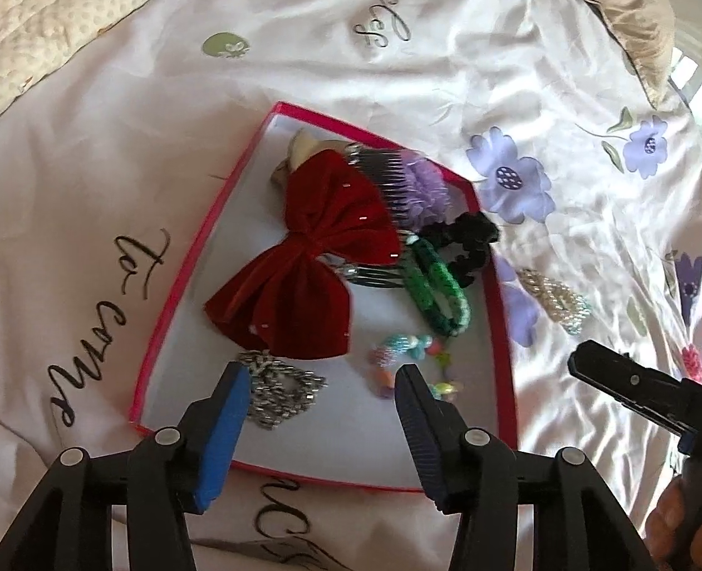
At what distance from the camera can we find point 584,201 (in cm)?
46.6

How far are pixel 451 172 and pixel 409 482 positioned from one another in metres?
0.281

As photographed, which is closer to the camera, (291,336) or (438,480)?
(438,480)

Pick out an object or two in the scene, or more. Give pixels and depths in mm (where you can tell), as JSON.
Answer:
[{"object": "colourful bead bracelet", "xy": [397, 346]}, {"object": "red velvet bow", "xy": [305, 274], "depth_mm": 186}, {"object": "flowered white bedspread", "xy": [394, 57], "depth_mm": 383}, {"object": "red-rimmed tray", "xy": [182, 285], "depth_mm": 156}, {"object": "purple scrunchie", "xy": [425, 190], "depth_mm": 274}, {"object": "silver chain", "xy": [277, 394]}]

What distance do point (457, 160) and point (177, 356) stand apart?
36.0cm

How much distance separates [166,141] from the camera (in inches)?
8.98

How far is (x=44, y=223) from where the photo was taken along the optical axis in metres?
0.153

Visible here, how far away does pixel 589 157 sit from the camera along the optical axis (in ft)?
1.653

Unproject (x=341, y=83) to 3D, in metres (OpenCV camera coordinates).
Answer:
(-0.007, -0.225, 0.337)

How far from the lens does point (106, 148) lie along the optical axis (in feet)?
0.652

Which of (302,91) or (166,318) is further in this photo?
(302,91)

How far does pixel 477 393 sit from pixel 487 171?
0.306 m

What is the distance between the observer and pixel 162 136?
22.9 centimetres

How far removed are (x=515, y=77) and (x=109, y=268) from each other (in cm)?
57.8

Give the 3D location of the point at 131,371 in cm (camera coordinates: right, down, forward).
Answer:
(-10.8, 4.4, 14.1)

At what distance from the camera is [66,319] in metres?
0.135

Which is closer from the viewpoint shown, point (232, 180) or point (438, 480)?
point (438, 480)

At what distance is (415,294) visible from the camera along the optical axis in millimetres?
239
